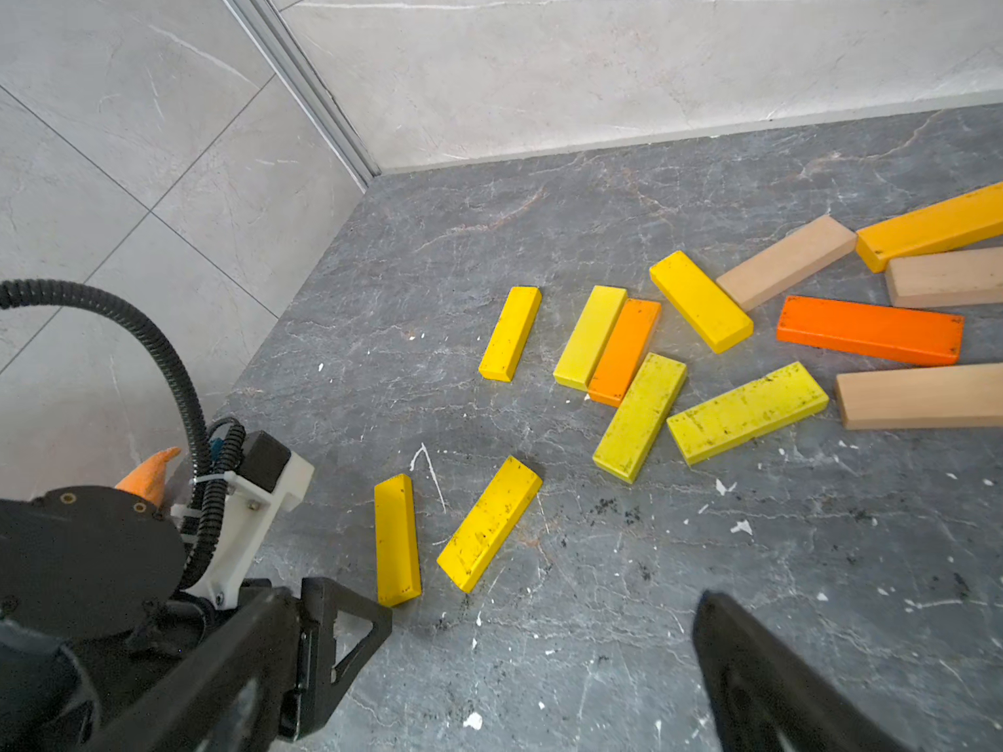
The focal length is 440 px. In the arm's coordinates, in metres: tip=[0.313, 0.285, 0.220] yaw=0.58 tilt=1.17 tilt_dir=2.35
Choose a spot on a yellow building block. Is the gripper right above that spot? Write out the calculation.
Yellow building block: pixel (491, 521)
Where the gripper would land: (652, 683)
Gap right in the image ≈ -0.093 m
Gap up in the image ≈ 0.091 m
Image right, in the arm's axes = (cos(yaw), sin(yaw)) = (cos(0.58), sin(0.58)) = (0.836, 0.548)
Image up, in the arm's axes = (-sin(yaw), cos(yaw)) = (-0.548, 0.836)
Move = gap right · image right + gap up · image up = -0.093 · (0.836, 0.548) + 0.091 · (-0.548, 0.836) = (-0.128, 0.025) m
New position = tip + move = (0.313, 0.285) + (-0.128, 0.025) = (0.185, 0.310) m
Distance to move = √((-0.128)² + 0.025²) = 0.130 m
Lined up (within 0.02 m)? 0.130 ≥ 0.02, so no
